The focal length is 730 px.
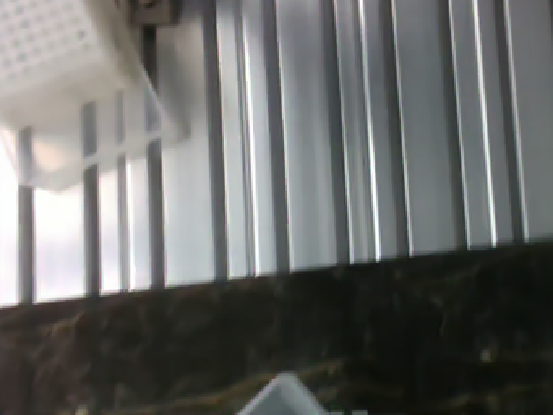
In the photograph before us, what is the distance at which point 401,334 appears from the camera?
0.464 meters

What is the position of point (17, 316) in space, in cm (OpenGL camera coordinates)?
(-15.8, -6.8, -47.3)

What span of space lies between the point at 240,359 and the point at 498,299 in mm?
171

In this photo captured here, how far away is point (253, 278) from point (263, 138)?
0.299 feet

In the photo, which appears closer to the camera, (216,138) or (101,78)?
(101,78)

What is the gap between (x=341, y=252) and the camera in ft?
1.552

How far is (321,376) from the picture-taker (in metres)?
0.462

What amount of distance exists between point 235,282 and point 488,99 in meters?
0.208

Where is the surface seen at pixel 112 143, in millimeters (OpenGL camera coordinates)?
(-104, 41, -486)

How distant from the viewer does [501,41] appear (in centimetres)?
48.9

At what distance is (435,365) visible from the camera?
0.461m

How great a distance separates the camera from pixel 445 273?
1.536ft

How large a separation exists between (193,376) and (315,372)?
7.6 cm

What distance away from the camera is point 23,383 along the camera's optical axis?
0.467 m

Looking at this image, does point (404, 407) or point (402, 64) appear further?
point (402, 64)

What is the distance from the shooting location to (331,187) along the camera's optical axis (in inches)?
18.86

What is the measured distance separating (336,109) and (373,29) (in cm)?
6.0

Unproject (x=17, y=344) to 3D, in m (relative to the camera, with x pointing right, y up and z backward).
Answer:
(-0.158, -0.084, -0.471)

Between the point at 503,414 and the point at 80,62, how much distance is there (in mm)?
334

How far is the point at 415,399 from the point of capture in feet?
1.503
